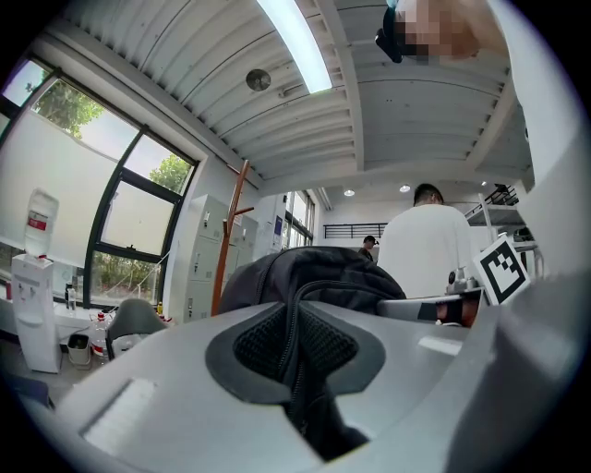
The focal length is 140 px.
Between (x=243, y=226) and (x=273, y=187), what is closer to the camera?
(x=243, y=226)

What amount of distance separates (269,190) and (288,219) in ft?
6.54

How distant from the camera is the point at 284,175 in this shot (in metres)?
2.55

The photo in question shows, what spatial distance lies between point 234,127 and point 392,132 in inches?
83.19

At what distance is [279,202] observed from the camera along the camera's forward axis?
358.2 centimetres

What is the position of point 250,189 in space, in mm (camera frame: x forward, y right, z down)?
(2570, -819, -874)

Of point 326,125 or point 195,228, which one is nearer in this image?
point 195,228

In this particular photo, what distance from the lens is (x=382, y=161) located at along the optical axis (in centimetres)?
182.3

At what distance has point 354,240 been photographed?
5.77 meters

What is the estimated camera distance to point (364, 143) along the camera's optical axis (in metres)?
1.63

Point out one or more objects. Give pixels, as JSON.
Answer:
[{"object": "bag", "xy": [314, 276]}]

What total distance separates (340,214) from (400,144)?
4656 mm

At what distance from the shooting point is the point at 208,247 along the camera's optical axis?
4.355ft

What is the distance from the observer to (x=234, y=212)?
0.60 m

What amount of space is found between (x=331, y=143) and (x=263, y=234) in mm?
1810

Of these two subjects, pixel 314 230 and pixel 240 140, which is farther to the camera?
pixel 314 230

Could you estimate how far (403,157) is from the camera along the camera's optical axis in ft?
5.43

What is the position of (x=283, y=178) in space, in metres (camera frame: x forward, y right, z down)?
(2.546, -0.174, -1.072)
